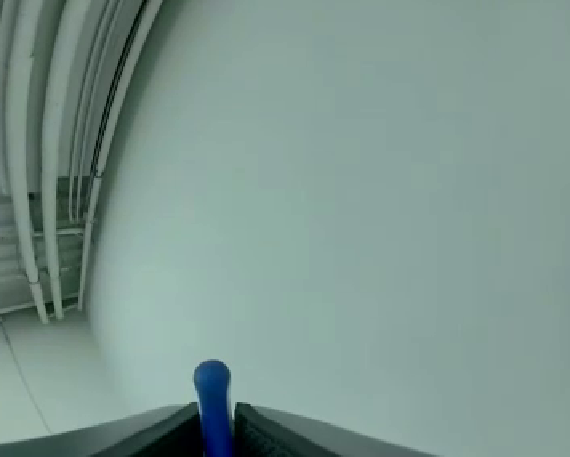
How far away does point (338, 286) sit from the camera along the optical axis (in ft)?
1.570

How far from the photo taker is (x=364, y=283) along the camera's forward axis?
0.451 meters

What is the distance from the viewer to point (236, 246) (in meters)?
0.633

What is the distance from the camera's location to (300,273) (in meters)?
0.527

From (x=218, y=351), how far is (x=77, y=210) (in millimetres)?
1403

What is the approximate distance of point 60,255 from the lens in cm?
155.9

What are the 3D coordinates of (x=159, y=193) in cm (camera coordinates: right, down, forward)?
(-47.6, -15.4, 86.3)

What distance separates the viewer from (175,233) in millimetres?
802

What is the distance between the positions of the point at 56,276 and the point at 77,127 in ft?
4.178

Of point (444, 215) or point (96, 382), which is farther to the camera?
point (96, 382)

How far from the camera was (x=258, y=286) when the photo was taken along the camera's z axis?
1.937 feet

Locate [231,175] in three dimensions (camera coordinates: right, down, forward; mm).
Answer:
(-138, -144, 641)

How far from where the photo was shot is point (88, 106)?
2.939 ft

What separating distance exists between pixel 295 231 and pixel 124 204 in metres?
1.012

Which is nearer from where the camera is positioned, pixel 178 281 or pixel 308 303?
pixel 308 303

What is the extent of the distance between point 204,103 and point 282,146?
0.340 m

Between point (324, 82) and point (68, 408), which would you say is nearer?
point (324, 82)

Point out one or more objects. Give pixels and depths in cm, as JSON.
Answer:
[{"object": "wall", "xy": [442, 170], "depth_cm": 38.2}, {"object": "toilet brush", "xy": [216, 443], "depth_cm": 7.2}]
